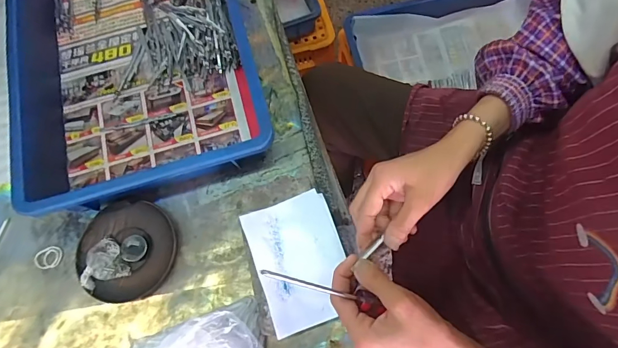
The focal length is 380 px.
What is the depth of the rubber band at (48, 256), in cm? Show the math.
Edges: (33, 258), (62, 258)
True size ≈ 3.6 cm
Apparent size = 62 - 33 = 29 px
Depth = focal length * true size / apparent size = 380 * 3.6 / 29 = 47.2 cm
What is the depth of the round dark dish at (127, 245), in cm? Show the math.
Edges: (127, 200), (127, 302)
True size ≈ 12.4 cm
Apparent size = 302 - 200 = 102 px
Depth = focal length * true size / apparent size = 380 * 12.4 / 102 = 46.2 cm
